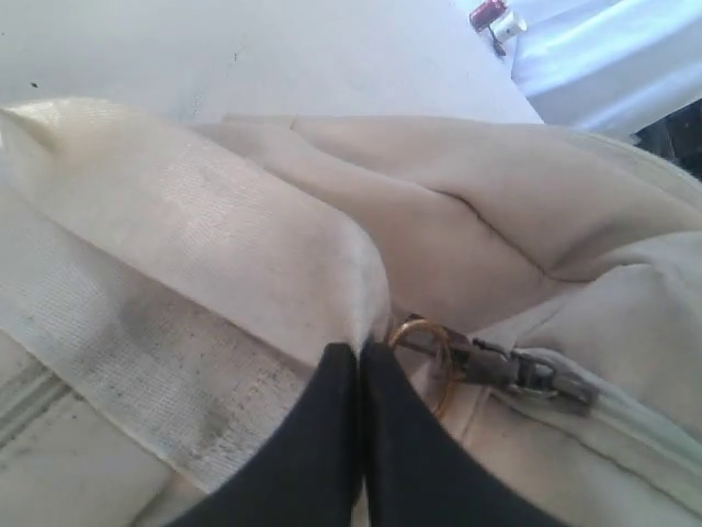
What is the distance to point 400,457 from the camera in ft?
0.24

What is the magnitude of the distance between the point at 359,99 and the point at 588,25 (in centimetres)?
168.7

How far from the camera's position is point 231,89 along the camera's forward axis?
314 mm

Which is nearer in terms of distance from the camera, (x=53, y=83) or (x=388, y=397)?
(x=388, y=397)

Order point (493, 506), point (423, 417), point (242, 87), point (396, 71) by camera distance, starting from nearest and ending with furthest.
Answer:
point (493, 506), point (423, 417), point (242, 87), point (396, 71)

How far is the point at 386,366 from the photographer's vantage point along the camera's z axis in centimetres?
10.2

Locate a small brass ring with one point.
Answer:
[422,338]

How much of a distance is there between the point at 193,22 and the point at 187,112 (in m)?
0.07

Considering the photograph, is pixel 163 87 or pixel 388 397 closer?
pixel 388 397

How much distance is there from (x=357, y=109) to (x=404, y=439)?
1.049 feet

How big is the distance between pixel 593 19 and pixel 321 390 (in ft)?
6.49

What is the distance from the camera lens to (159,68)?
0.29m

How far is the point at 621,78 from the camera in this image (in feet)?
5.66

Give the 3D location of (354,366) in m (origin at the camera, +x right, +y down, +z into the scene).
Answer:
(0.001, 0.025, 0.104)

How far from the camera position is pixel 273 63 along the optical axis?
0.35 m

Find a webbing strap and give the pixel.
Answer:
(197, 275)

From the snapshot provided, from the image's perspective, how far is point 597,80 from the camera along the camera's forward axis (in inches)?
69.20

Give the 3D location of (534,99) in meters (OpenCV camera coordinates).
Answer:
(0.639, -0.482, 1.879)

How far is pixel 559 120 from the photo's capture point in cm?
189.5
